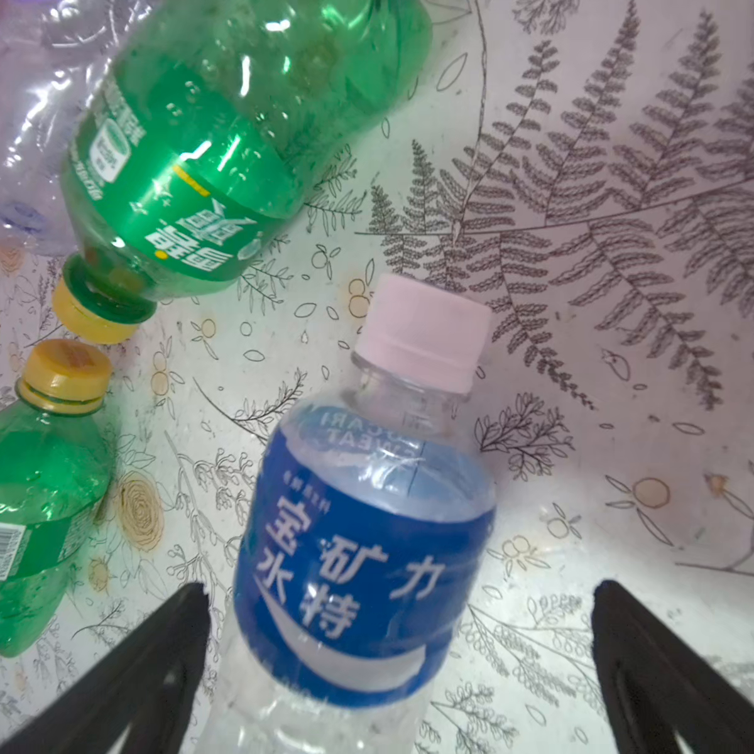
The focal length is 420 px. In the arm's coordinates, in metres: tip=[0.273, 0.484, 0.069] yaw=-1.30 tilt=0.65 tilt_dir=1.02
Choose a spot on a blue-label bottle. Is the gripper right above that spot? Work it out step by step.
Blue-label bottle: at (367, 521)
Going straight down, the gripper lands at: (397, 609)
Error right in the image ≈ -0.002 m
Error up in the image ≈ 0.020 m
Image right, in the arm's axes = (cos(yaw), sin(yaw)) = (cos(-1.30), sin(-1.30)) = (0.267, -0.964)
Image up, in the arm's axes = (-sin(yaw), cos(yaw)) = (0.964, 0.267)
Move = error right × image right + error up × image up = -0.002 × (0.267, -0.964) + 0.020 × (0.964, 0.267) = (0.019, 0.007) m
New position = tip + move = (0.273, 0.484) + (0.019, 0.007) = (0.292, 0.491) m
Distance to move = √(0.019² + 0.007²) = 0.02025 m
Lined up (within 0.02 m)? 0.02025 ≥ 0.02, so no
